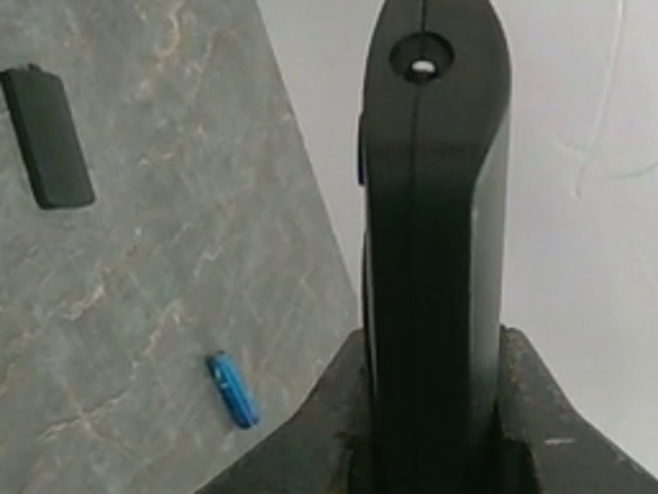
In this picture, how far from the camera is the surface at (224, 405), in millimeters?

I'd say 510 mm.

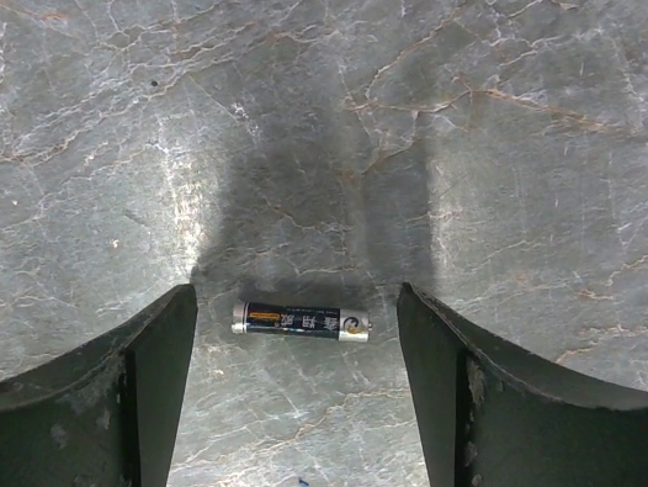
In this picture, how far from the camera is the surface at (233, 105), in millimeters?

I'd say 140 mm.

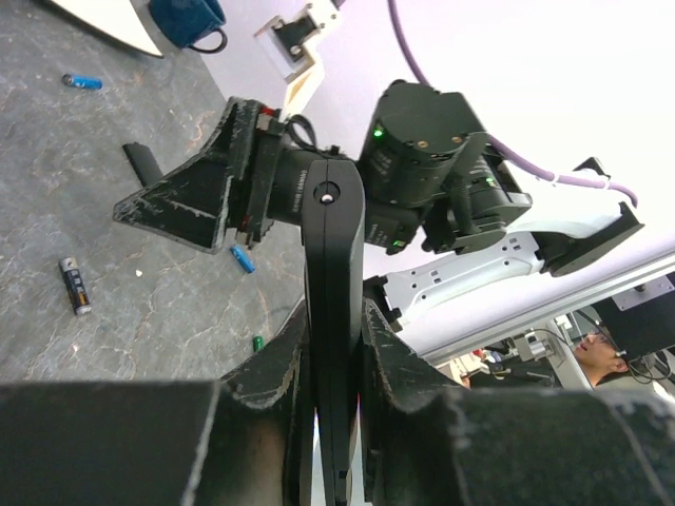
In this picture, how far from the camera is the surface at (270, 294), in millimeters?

I'd say 582 mm.

